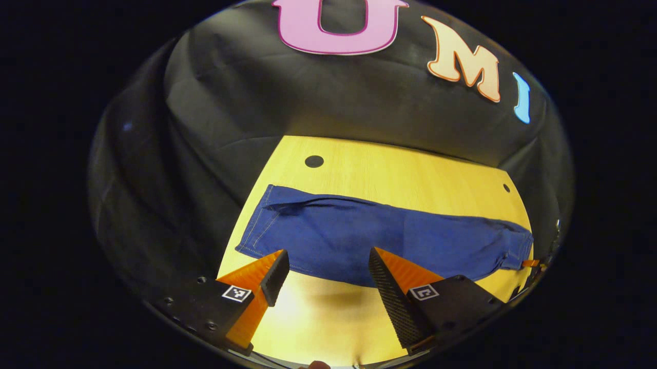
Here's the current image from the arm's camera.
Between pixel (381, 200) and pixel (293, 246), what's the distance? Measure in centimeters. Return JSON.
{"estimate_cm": 23.3}

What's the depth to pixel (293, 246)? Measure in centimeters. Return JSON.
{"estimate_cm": 29.5}

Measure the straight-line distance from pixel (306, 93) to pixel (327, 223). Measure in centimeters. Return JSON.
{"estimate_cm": 38.2}

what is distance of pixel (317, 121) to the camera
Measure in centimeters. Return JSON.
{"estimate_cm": 46.8}

